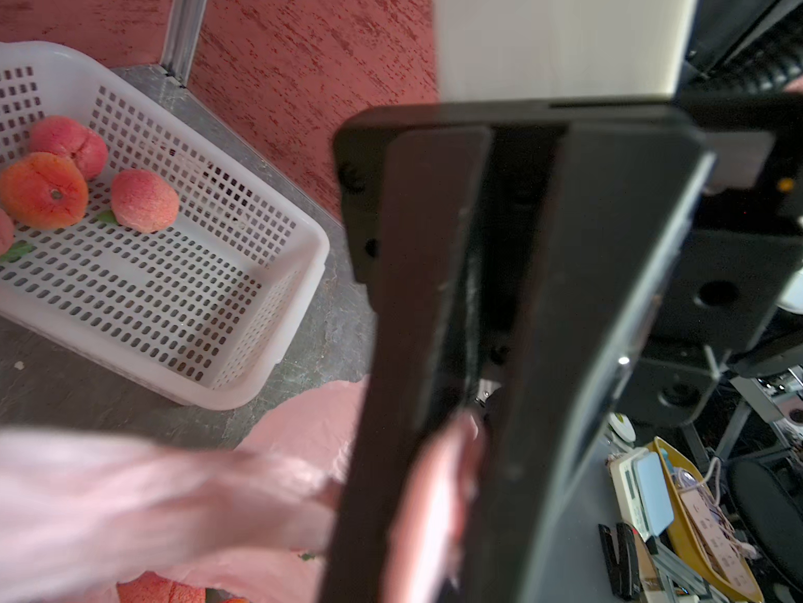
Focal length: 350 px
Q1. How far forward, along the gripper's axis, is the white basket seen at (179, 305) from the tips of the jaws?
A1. 28.2 centimetres.

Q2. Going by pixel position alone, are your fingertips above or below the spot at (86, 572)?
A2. Above.

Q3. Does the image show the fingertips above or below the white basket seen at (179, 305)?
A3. Below.

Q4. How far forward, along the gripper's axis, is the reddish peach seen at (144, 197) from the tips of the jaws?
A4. 31.6 centimetres.

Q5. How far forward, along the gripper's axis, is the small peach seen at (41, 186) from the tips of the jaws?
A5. 26.4 centimetres.

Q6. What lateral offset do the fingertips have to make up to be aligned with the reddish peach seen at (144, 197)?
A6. 27.0 centimetres left.

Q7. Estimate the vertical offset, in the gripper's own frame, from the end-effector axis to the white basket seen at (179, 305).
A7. 10.6 centimetres down.

